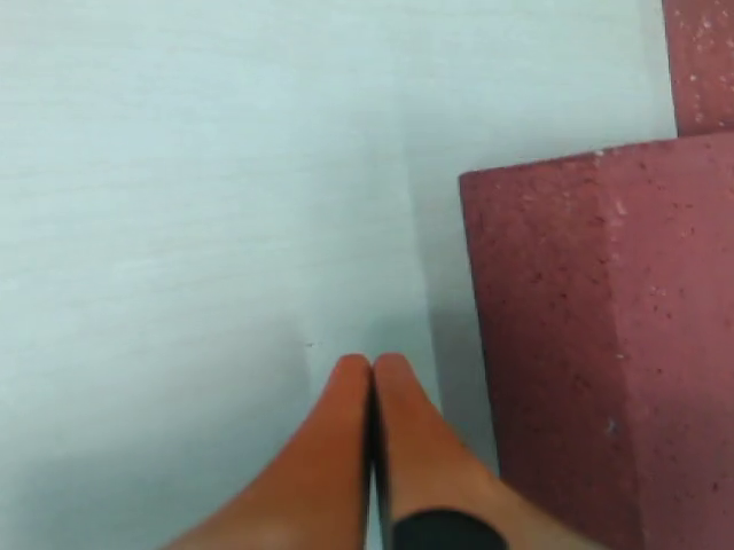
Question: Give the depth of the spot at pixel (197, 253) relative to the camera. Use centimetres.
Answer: About 13.4 centimetres

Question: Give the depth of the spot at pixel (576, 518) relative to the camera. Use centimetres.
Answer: About 14.5 centimetres

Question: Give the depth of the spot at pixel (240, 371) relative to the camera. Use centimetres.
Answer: About 13.9 centimetres

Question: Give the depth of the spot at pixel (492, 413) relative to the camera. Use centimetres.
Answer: About 17.4 centimetres

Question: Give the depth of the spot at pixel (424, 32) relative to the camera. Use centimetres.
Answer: About 16.4 centimetres

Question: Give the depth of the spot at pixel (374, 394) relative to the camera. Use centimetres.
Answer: About 9.8 centimetres

